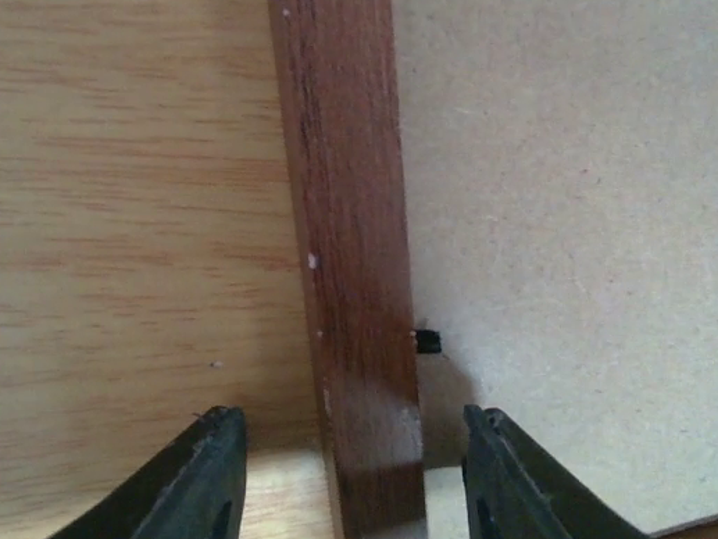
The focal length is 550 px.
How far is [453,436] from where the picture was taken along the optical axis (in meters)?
0.105

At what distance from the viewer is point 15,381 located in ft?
0.285

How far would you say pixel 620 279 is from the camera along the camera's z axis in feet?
0.342

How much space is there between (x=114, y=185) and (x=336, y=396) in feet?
0.155

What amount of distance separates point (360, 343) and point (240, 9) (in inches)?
2.11

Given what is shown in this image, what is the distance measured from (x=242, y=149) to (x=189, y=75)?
0.013 m

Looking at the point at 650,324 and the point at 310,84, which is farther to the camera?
the point at 650,324

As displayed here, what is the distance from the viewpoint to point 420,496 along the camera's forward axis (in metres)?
0.095

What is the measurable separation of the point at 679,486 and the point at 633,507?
0.012m

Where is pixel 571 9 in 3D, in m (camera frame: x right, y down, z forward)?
(0.035, -0.043, 0.088)

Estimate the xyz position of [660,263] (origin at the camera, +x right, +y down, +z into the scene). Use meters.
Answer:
(0.058, -0.001, 0.105)

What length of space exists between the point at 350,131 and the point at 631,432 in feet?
0.292

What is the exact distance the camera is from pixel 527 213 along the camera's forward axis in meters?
0.096

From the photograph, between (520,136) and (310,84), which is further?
(520,136)

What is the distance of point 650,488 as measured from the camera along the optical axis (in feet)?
0.399

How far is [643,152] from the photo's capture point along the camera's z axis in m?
0.098

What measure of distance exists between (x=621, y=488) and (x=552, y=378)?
3.5 centimetres

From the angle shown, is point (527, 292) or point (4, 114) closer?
point (4, 114)

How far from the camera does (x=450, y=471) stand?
0.112 meters

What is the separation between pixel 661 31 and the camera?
9.2 centimetres

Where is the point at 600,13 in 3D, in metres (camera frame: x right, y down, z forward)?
(0.041, -0.043, 0.089)
